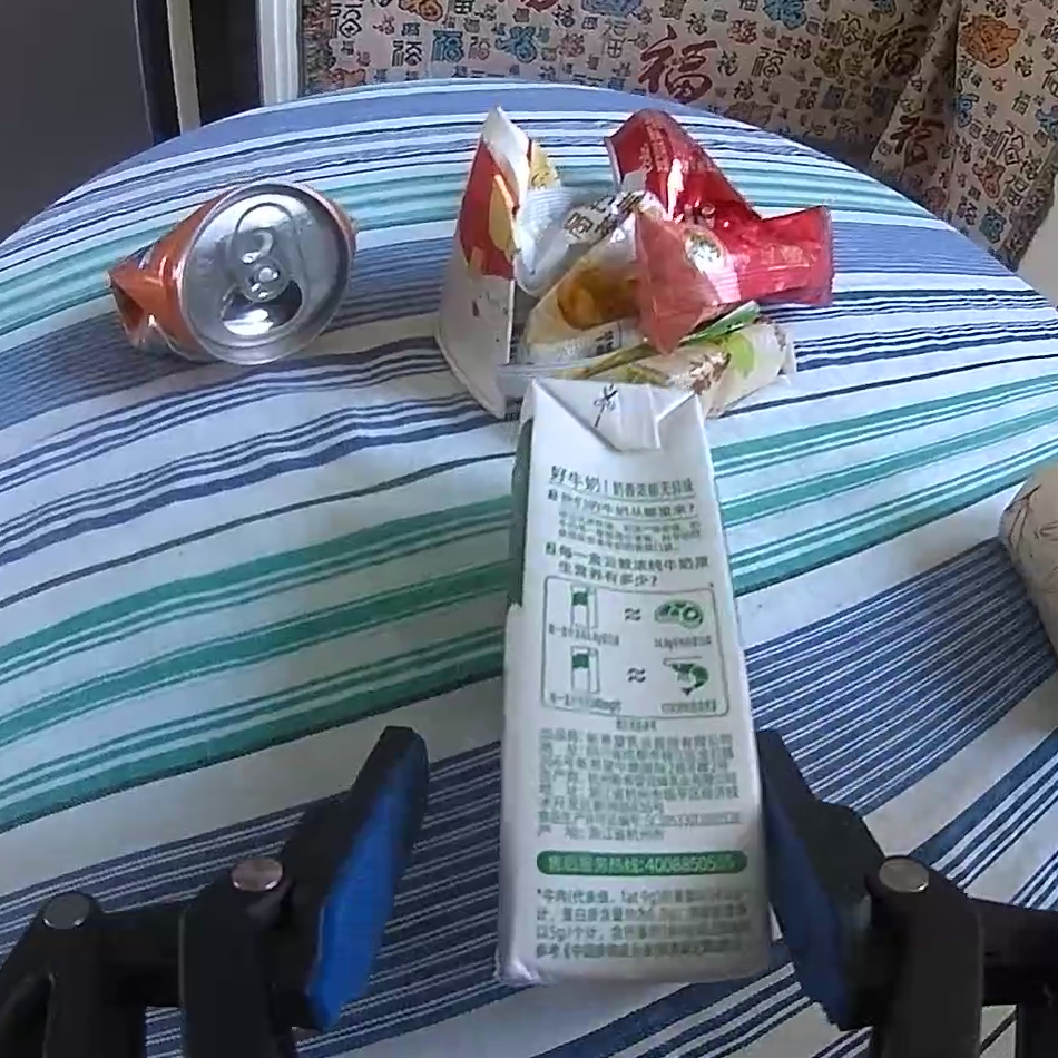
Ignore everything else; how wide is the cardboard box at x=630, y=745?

It measures about 1.5 inches.

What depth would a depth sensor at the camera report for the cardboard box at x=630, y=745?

3.9 inches from the camera.

